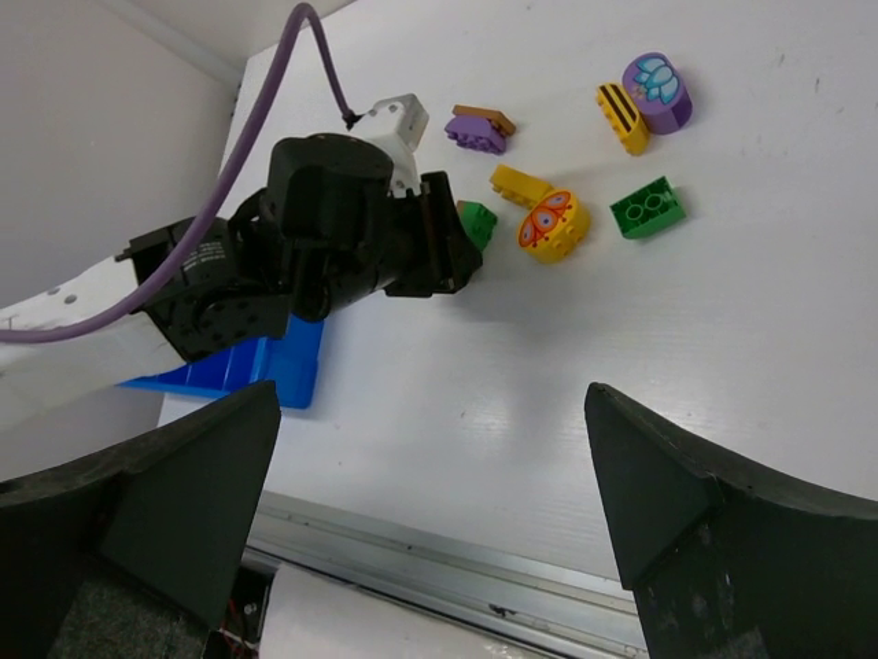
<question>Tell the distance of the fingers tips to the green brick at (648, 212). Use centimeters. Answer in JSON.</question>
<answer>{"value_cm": 33.7}</answer>
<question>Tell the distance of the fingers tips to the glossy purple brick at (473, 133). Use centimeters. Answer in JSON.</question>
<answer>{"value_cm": 43.9}</answer>
